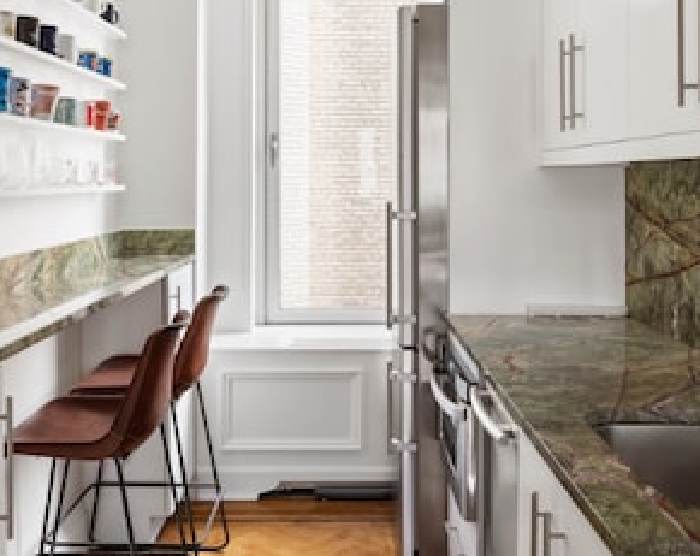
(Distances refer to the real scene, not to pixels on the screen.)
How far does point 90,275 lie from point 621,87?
2014 mm

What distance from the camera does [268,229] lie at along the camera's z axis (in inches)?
166

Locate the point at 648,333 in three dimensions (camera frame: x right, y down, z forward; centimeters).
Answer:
(87, 15, 273)

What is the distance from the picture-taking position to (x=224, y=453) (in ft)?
13.1

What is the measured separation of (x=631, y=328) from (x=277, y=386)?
166cm

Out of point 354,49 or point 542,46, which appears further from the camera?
point 354,49

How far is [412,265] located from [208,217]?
4.23 feet

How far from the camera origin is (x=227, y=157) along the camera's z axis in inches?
161

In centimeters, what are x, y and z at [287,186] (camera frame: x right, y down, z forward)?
(-29, -43, 419)

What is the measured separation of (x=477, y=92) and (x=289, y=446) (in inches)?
71.2

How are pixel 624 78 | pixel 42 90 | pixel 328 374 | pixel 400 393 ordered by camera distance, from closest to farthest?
pixel 624 78 < pixel 42 90 < pixel 400 393 < pixel 328 374

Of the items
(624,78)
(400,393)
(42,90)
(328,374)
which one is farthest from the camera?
(328,374)

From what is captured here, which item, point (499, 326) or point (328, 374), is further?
point (328, 374)

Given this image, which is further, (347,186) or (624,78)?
(347,186)

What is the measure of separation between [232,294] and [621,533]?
3.11 m

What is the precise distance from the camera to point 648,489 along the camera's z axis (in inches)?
53.5

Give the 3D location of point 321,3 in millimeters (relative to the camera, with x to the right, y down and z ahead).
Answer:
(-134, -1263, 4094)

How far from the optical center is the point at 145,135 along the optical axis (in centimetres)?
377

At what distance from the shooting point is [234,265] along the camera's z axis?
163 inches

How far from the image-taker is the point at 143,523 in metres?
3.57

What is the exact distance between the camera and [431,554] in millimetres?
3341

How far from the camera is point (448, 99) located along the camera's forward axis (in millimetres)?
2944

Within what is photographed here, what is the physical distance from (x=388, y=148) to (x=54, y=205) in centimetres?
163
